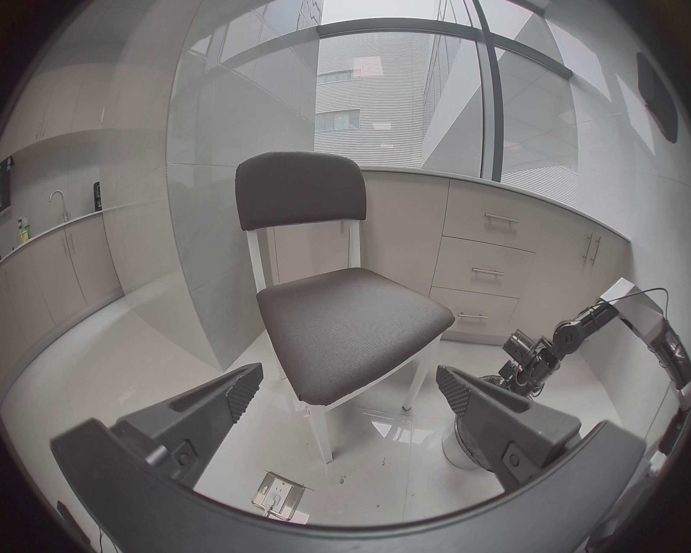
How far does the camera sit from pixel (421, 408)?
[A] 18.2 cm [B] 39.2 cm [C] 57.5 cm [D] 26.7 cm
C
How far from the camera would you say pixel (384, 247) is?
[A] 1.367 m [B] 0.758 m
B
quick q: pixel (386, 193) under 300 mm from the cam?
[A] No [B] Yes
A
